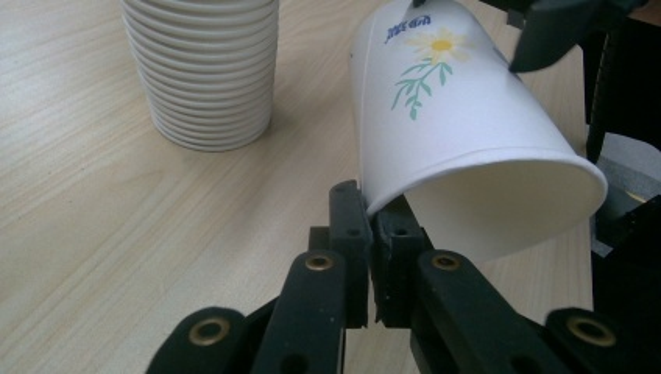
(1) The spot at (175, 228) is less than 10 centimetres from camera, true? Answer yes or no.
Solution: No
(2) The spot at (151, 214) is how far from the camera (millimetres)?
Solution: Roughly 167 millimetres.
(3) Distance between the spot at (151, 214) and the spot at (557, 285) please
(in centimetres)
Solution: Estimated: 22.1 centimetres.
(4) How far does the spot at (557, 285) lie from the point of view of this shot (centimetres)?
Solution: Maybe 18.9 centimetres.
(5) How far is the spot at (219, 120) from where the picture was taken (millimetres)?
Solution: Roughly 181 millimetres from the viewpoint.
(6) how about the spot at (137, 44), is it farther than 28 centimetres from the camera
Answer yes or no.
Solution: No
